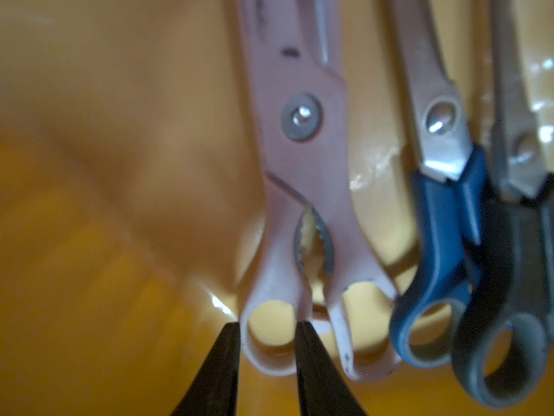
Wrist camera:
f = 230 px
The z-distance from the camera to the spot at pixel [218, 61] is 6.6cm.
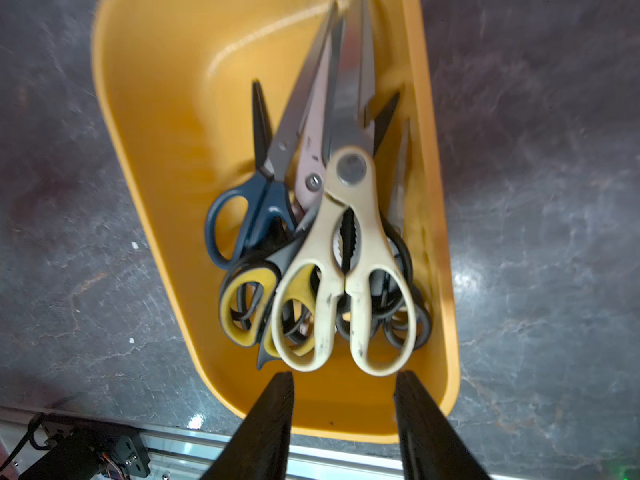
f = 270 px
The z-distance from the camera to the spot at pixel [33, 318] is 38.4cm.
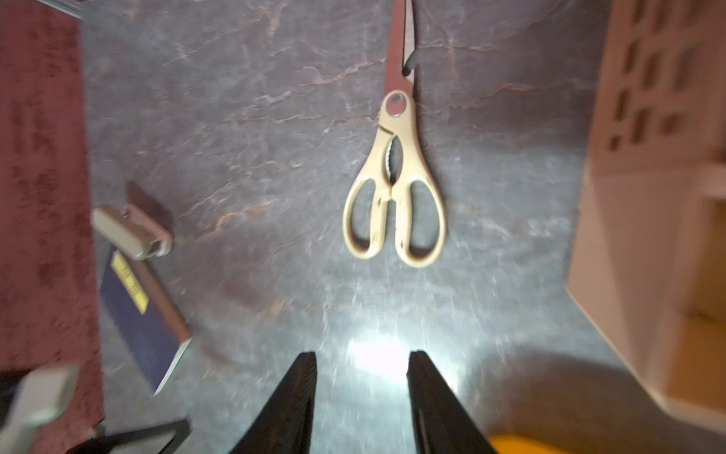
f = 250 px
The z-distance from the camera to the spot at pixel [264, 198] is 26.5cm.
